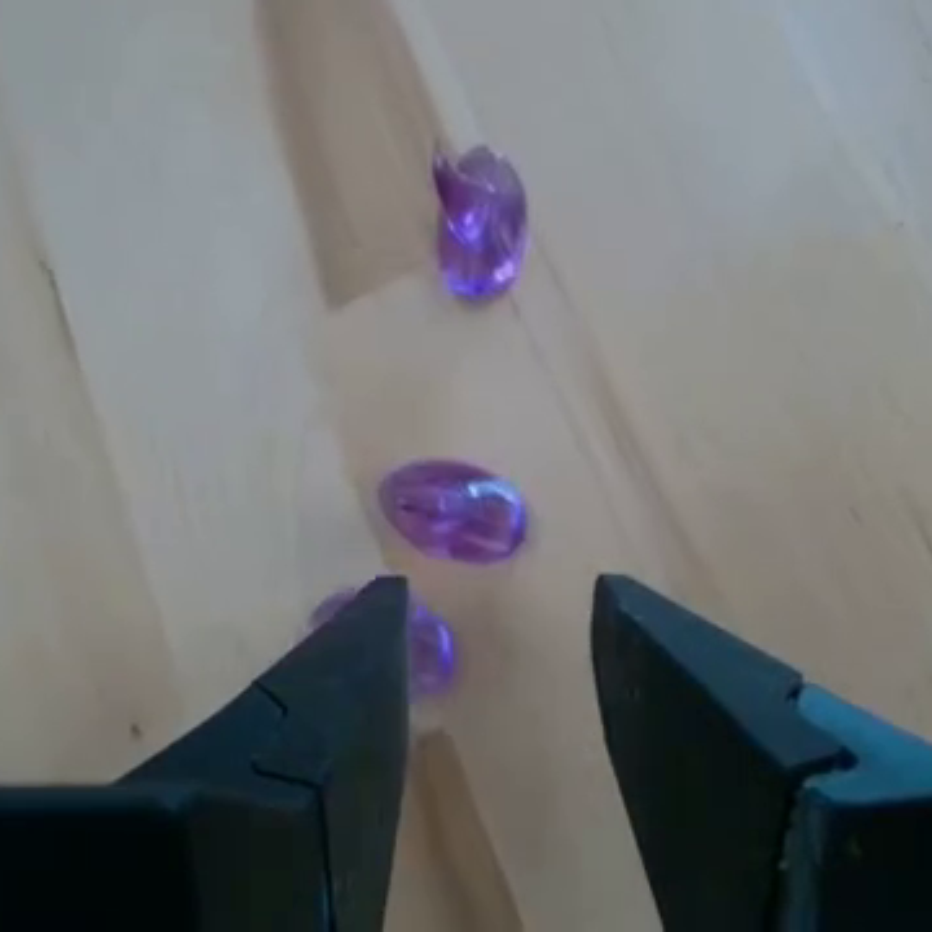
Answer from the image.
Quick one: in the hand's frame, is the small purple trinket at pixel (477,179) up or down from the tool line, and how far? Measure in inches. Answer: You'd move 2 inches up.
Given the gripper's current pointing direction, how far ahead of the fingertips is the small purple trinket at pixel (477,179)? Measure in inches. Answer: Close to 2 inches.
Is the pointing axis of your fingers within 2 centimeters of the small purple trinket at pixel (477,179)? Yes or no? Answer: no
